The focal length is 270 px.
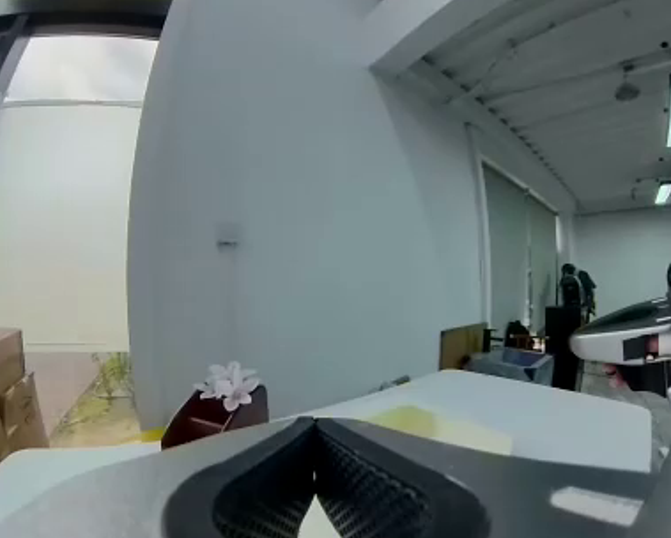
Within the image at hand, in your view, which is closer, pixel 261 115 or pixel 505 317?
pixel 261 115

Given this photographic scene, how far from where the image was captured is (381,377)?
135.9 centimetres

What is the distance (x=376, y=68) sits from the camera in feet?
4.90

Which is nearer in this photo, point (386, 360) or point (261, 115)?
point (261, 115)

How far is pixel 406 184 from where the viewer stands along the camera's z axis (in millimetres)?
1551

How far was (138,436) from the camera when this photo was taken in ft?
2.03

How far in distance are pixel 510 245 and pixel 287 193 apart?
8.664ft

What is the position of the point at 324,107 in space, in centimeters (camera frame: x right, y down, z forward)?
(-4.2, -83.3, 127.2)

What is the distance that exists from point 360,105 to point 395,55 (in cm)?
42.9

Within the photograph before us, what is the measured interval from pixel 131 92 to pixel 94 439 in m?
1.73

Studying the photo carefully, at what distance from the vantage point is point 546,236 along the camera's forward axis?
3.55 m

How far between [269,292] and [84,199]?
0.95 m

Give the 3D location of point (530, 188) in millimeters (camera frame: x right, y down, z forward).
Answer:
(2538, -1074, 3080)

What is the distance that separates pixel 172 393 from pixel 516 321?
3200 mm

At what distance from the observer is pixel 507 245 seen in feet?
8.65

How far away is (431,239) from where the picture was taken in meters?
1.64

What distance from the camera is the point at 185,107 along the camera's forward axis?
0.90m

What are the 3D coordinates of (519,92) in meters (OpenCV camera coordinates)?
(1.582, -1.511, 1.861)

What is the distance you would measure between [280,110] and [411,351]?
4.732 feet

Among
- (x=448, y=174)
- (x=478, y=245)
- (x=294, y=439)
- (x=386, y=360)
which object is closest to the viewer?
(x=294, y=439)

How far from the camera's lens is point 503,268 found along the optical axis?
2.55m

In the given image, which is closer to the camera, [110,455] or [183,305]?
[110,455]

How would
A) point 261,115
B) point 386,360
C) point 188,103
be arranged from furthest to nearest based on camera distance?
1. point 386,360
2. point 261,115
3. point 188,103
